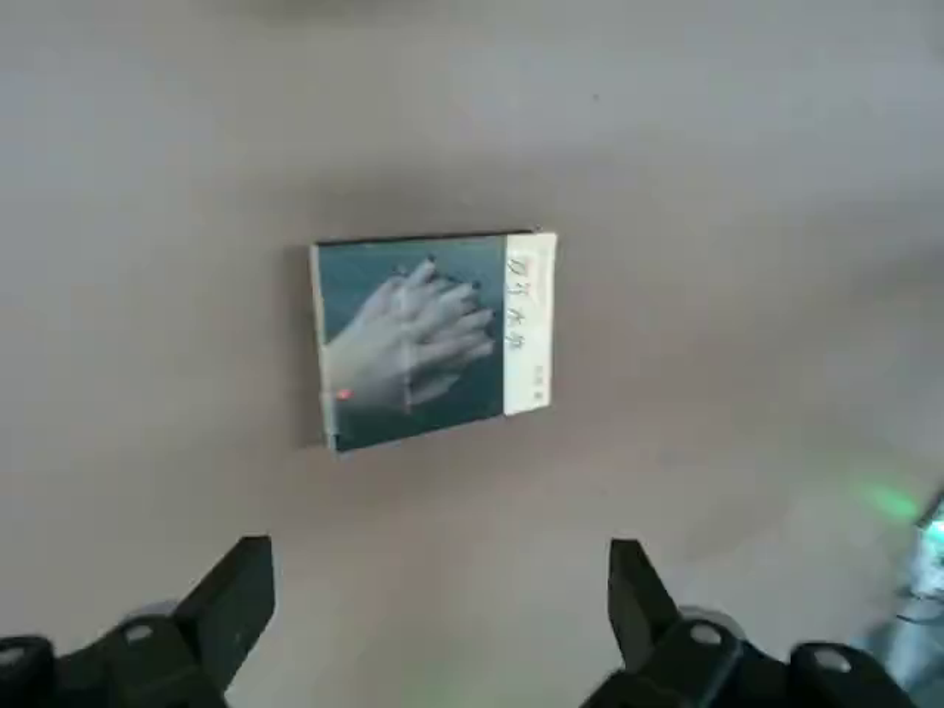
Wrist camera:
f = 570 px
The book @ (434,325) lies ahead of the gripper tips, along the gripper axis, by 320 millimeters.
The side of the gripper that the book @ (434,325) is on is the left.
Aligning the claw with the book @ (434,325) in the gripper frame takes 30 millimeters left and 41 millimeters up.
